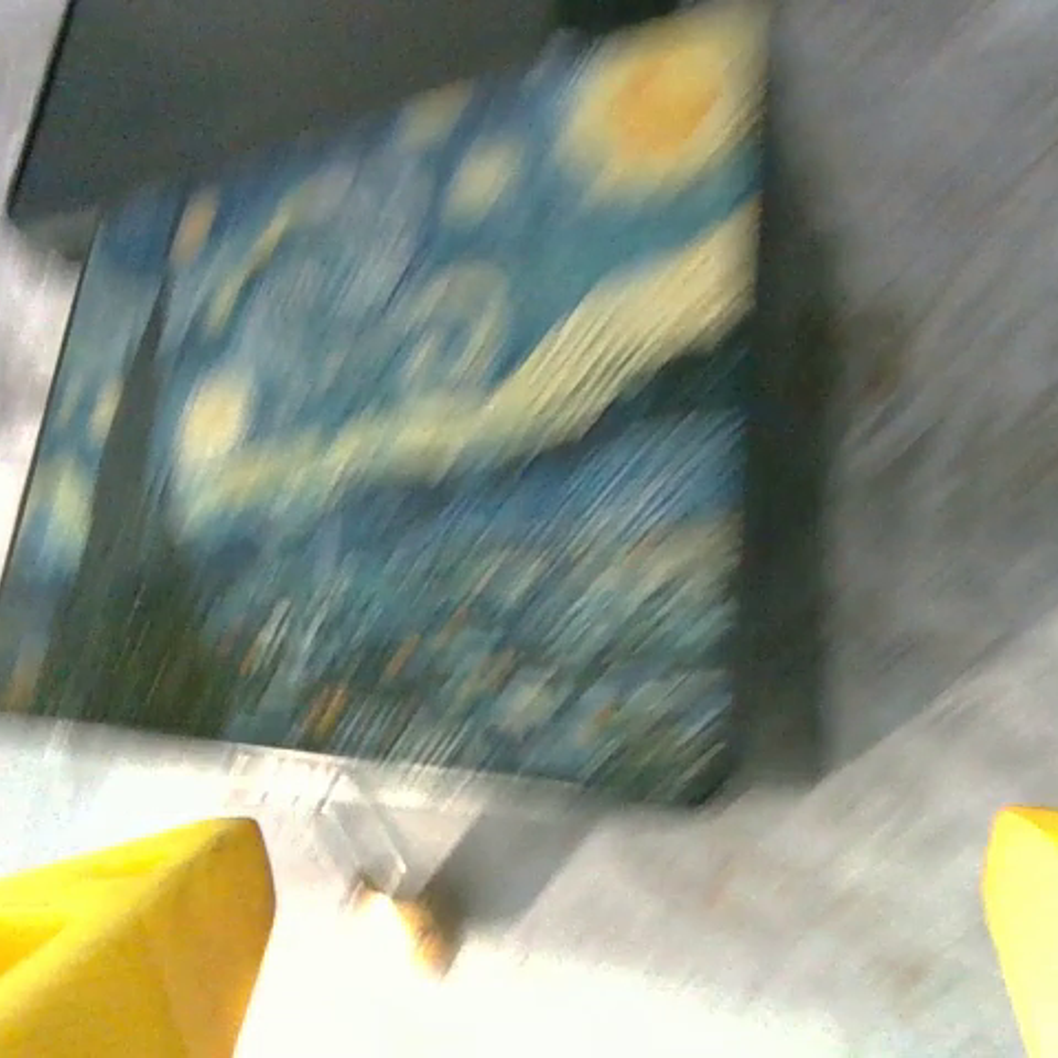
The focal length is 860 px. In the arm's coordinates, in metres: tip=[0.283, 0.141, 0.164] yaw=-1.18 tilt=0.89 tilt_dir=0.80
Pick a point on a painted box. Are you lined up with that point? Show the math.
Painted box: at (384, 490)
Where the gripper would land if lowered vertically: (887, 845)
Error right in the picture ≈ -0.089 m
Error up in the picture ≈ 0.082 m
Picture right, in the arm's axes = (cos(yaw), sin(yaw)) = (cos(-1.18), sin(-1.18)) = (0.381, -0.925)
Picture up, in the arm's axes = (-sin(yaw), cos(yaw)) = (0.925, 0.381)
Move = error right × picture right + error up × picture up = -0.089 × (0.381, -0.925) + 0.082 × (0.925, 0.381) = (0.042, 0.114) m
Target = tip + move = (0.283, 0.141) + (0.042, 0.114) = (0.325, 0.255) m
Distance to move = √(0.042² + 0.114²) = 0.121 m
Lined up (within 0.02 m)? 0.121 ≥ 0.02, so no
